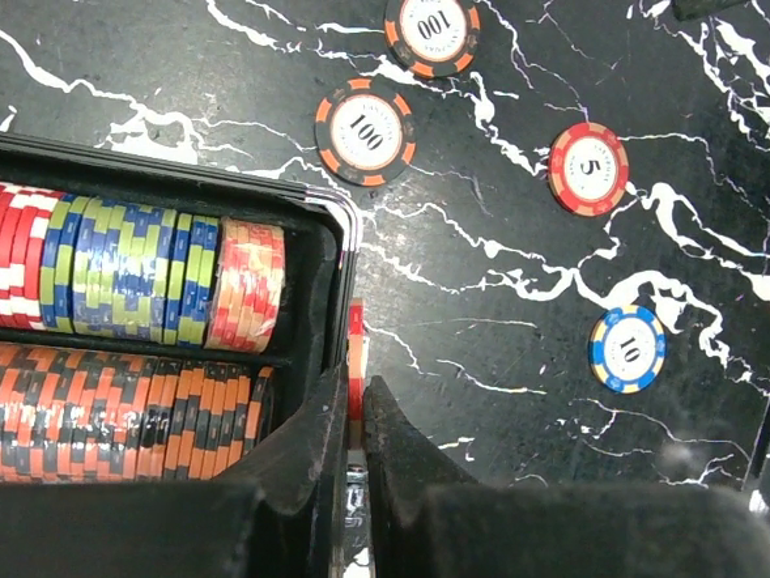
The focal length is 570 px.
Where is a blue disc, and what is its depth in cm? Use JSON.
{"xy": [629, 336], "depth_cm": 25.3}
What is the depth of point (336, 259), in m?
0.177
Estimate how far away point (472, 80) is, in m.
0.227
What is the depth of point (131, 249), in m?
0.149
